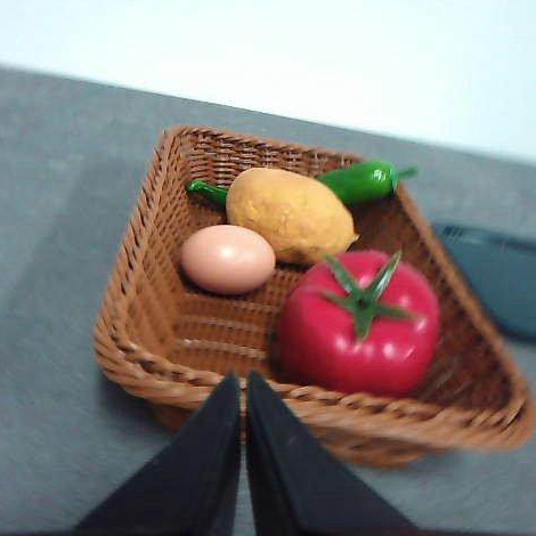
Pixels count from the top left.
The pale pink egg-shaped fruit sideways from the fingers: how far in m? left 0.010 m
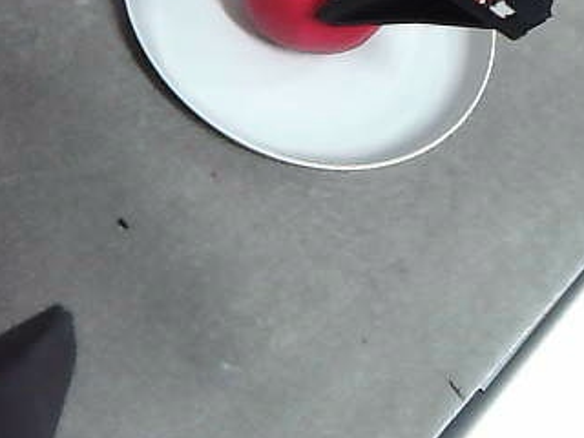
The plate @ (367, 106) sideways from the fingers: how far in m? left 0.009 m
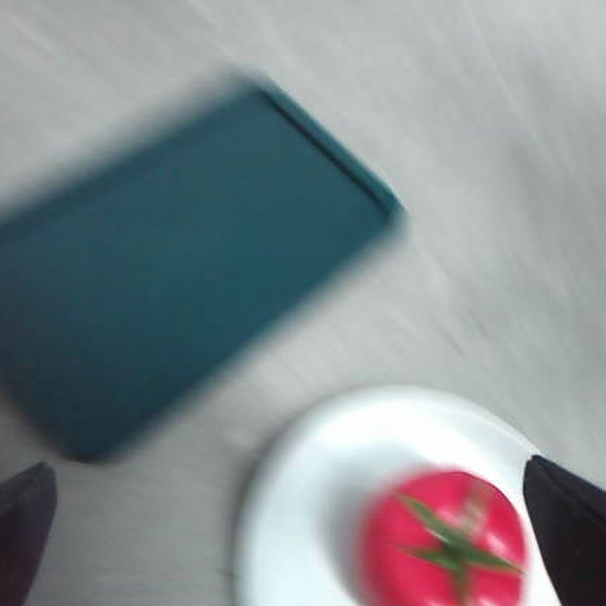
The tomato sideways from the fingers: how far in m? right 0.064 m
